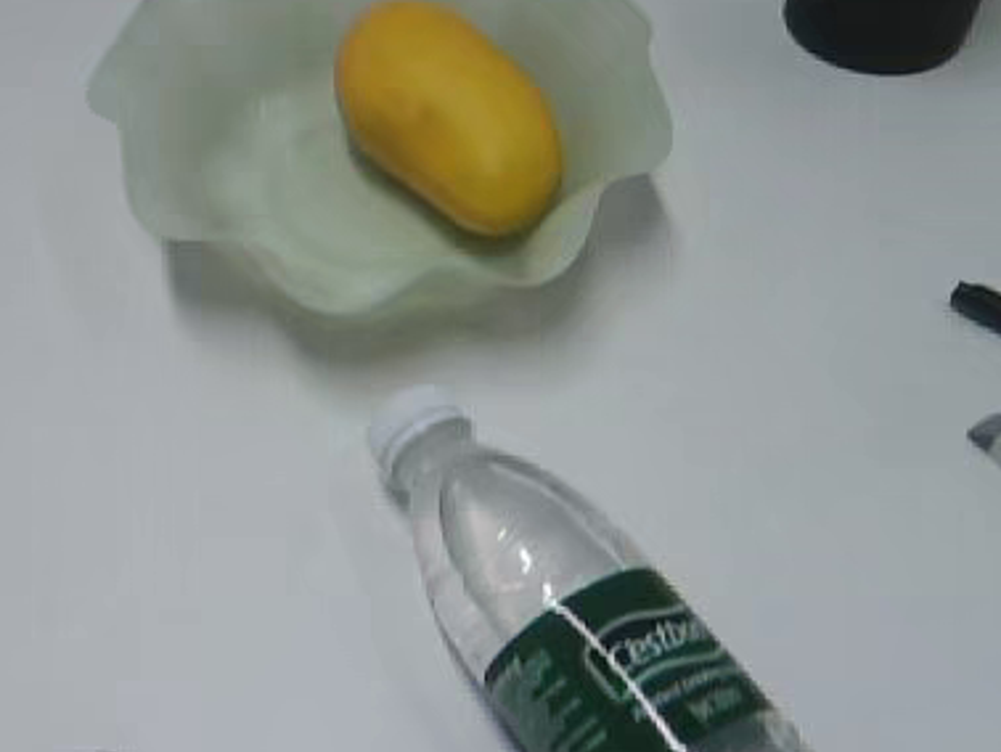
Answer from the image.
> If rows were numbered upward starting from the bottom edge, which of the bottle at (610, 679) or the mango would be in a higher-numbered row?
the mango
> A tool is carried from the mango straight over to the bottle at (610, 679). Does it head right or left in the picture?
right
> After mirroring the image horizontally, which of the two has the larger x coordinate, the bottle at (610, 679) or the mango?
the mango
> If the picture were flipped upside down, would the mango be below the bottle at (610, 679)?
yes
